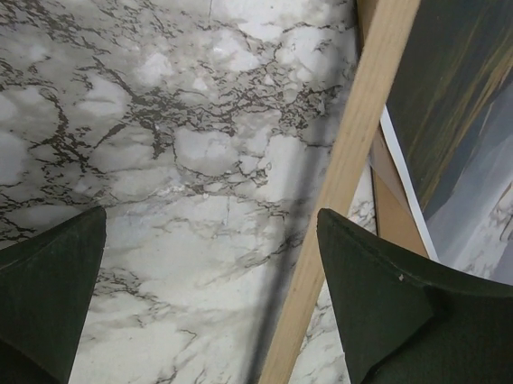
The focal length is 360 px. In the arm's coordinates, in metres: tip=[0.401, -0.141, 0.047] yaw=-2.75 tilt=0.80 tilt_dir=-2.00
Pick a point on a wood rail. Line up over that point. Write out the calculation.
Wood rail: at (359, 159)
Going straight down, the gripper lands at: (174, 193)
Error right in the image ≈ 0.102 m
Error up in the image ≈ 0.006 m
Image right, in the arm's axes = (cos(yaw), sin(yaw)) = (cos(-2.75), sin(-2.75)) = (-0.924, -0.382)
Image up, in the arm's axes = (-sin(yaw), cos(yaw)) = (0.382, -0.924)
Move = error right × image right + error up × image up = 0.102 × (-0.924, -0.382) + 0.006 × (0.382, -0.924) = (-0.092, -0.045) m
Goal = tip + move = (0.401, -0.141) + (-0.092, -0.045) = (0.309, -0.186) m
Distance to move = √((-0.092)² + (-0.045)²) = 0.102 m
Lined up to begin with (within 0.02 m)? 0.102 ≥ 0.02, so no
